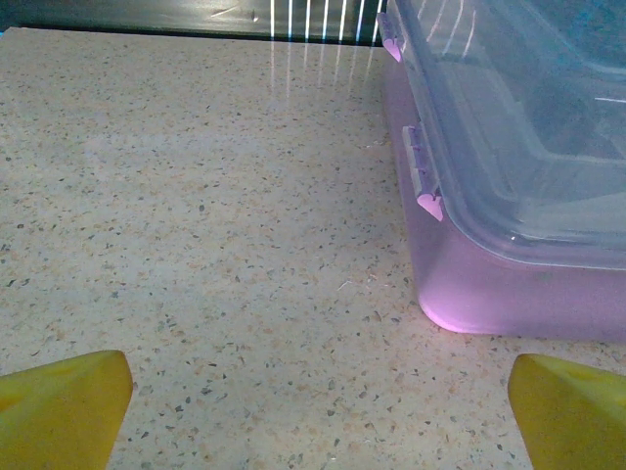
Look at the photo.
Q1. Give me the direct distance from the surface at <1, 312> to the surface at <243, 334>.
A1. ~11.4 centimetres

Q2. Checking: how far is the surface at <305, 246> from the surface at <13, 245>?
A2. ~15.8 centimetres

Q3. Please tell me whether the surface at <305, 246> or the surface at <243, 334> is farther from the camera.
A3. the surface at <305, 246>

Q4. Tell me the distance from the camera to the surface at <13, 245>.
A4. ~20.3 centimetres

